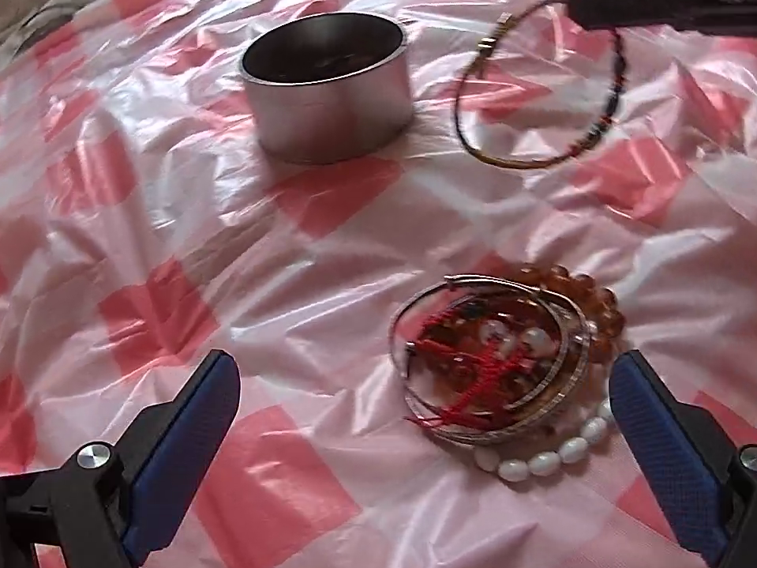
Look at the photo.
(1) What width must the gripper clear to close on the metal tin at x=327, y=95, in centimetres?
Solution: 8.8 centimetres
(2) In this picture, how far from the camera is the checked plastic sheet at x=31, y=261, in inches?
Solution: 7.9 inches
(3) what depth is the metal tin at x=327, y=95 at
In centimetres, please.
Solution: 23.1 centimetres
